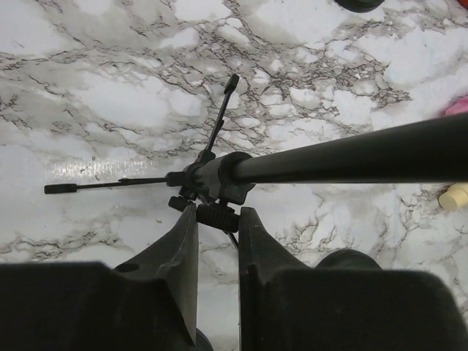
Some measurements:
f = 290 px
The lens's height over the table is 27.7 centimetres.
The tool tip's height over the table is 13.4 centimetres.
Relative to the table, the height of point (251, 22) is 0.0 centimetres.
